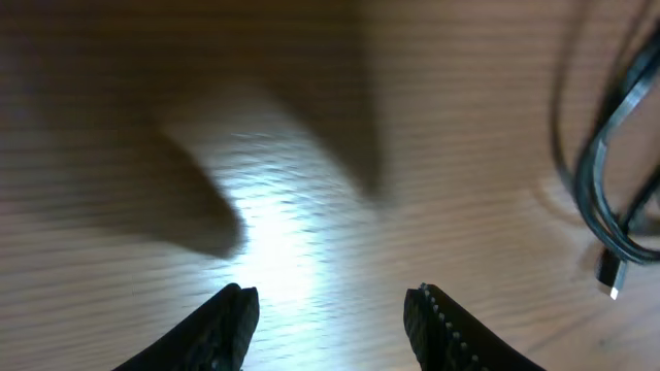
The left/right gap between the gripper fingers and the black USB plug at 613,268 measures 15.7 cm right.
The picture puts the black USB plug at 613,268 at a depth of 18.4 cm.
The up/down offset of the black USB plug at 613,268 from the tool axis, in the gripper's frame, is 5.0 cm down.
